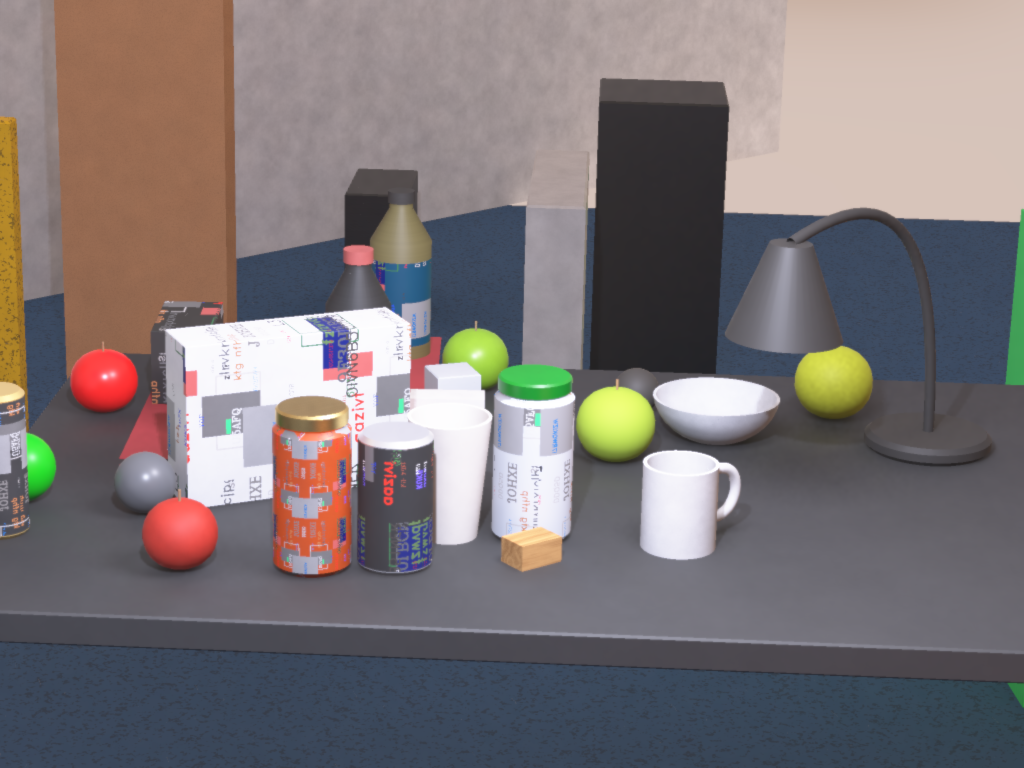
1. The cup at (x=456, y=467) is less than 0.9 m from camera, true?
no
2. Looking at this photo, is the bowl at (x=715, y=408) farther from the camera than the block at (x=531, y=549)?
yes
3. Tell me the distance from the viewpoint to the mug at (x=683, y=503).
2.10 m
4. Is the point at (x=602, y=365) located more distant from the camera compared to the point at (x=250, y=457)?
yes
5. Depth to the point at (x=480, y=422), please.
2.15 m
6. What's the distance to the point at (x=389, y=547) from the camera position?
2.05 m
